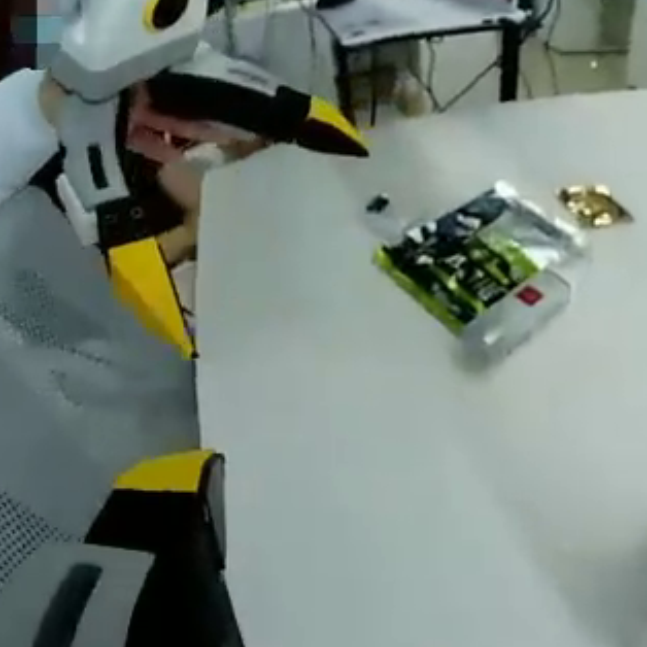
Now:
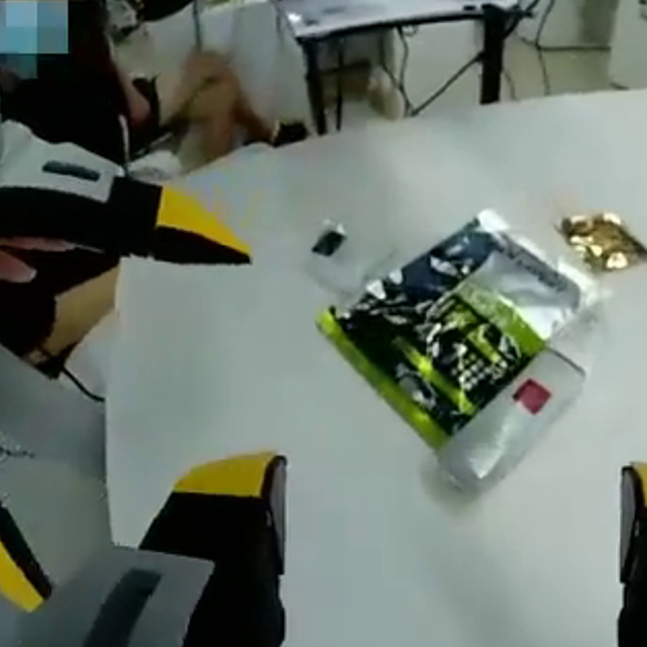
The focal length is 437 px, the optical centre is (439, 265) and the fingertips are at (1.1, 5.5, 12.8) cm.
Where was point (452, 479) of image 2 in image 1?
[470, 349]
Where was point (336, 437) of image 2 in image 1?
[382, 328]
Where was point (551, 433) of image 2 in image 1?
[545, 329]
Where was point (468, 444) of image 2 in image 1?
[482, 327]
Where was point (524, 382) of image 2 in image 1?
[524, 287]
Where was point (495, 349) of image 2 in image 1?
[505, 275]
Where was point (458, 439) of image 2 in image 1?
[474, 324]
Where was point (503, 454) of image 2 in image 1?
[507, 329]
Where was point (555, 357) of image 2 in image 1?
[548, 274]
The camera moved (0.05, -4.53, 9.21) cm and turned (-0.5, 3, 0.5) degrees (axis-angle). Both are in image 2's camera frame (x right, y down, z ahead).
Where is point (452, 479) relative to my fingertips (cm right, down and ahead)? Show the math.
Same point in image 1: (470, 349)
Lens distortion: too large to triangulate
Depth ≈ 18.1 cm
Right of the camera ≈ 0.6 cm
Down from the camera ≈ 9.7 cm
From the fingertips = (right, down, depth) − fingertips = (0.6, 9.7, 18.1) − (1.1, 5.5, 12.8) = (-0.5, 4.2, 5.3) cm
Between the fingers? no
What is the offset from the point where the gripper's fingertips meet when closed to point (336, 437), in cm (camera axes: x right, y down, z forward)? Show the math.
Same point in image 1: (382, 328)
Lens distortion: too large to triangulate
Depth ≈ 21.0 cm
Right of the camera ≈ -5.3 cm
Down from the camera ≈ 9.0 cm
From the fingertips = (right, down, depth) − fingertips = (-5.3, 9.0, 21.0) − (1.1, 5.5, 12.8) = (-6.4, 3.5, 8.2) cm
Between the fingers? no
